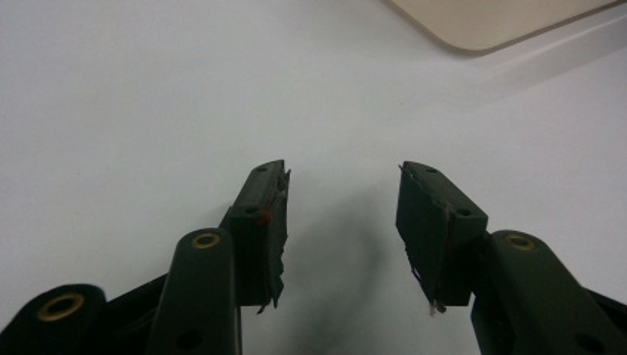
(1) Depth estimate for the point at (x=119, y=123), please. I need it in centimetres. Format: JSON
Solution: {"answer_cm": 14.9}
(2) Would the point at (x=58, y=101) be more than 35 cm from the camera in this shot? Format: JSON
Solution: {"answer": false}
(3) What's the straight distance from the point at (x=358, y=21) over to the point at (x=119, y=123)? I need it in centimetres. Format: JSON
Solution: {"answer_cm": 14.8}
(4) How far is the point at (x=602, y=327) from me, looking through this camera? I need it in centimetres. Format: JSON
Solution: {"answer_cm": 5.0}
